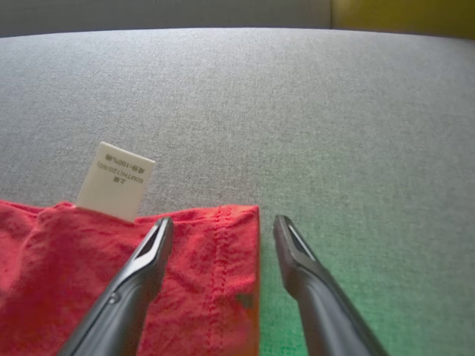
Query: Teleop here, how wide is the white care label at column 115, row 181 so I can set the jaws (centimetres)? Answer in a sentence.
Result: The width across the white care label at column 115, row 181 works out to 2.9 centimetres.
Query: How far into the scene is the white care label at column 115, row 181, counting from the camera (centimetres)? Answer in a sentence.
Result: The picture puts the white care label at column 115, row 181 at a depth of 12.1 centimetres.
